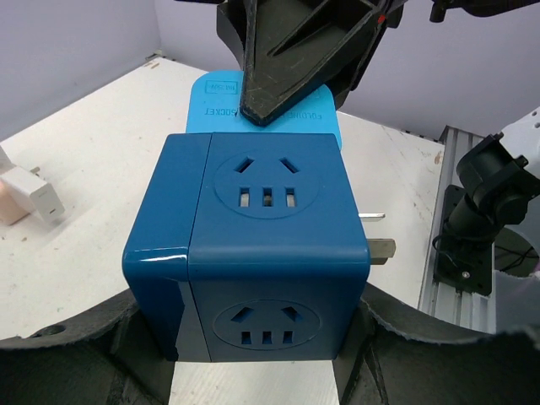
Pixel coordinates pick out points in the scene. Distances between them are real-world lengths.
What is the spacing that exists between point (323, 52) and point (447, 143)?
59.6 centimetres

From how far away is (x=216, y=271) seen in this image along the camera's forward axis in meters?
0.079

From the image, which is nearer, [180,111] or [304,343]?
[304,343]

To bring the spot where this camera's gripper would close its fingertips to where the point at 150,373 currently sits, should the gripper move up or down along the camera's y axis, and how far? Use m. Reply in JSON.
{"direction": "down", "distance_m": 0.025}

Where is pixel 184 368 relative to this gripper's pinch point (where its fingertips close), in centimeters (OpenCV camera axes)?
(-8.6, 14.4, 18.8)

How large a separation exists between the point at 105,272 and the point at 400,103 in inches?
25.05

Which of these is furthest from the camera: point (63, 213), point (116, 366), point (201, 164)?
point (63, 213)

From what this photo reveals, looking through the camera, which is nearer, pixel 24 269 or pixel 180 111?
pixel 24 269

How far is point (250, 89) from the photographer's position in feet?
0.457

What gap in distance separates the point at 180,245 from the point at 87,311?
3.4cm

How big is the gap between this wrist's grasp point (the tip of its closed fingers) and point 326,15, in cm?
12.2

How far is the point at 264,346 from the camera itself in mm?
105

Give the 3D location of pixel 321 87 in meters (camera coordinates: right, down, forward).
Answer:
(0.022, -0.055, 0.153)

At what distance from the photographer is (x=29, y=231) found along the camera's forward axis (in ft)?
1.423

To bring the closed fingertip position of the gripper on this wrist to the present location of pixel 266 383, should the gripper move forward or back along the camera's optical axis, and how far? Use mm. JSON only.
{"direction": "forward", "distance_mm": 185}

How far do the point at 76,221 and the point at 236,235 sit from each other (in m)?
0.454

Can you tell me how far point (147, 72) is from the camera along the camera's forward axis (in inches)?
29.73

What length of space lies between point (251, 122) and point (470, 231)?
412 mm

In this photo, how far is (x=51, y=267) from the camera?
40.1 centimetres

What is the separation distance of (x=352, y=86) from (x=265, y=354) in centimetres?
15.9

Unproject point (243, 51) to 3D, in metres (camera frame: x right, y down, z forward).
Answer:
(-0.019, -0.091, 0.193)

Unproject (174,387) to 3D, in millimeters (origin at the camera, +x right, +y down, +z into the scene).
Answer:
(-100, 181, 323)

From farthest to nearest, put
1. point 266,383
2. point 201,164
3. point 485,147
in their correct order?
point 485,147
point 266,383
point 201,164

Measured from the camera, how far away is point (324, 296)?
0.085m

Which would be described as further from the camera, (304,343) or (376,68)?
(376,68)

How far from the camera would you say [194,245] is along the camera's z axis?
8.1 centimetres

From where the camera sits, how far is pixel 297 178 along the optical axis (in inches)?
3.86
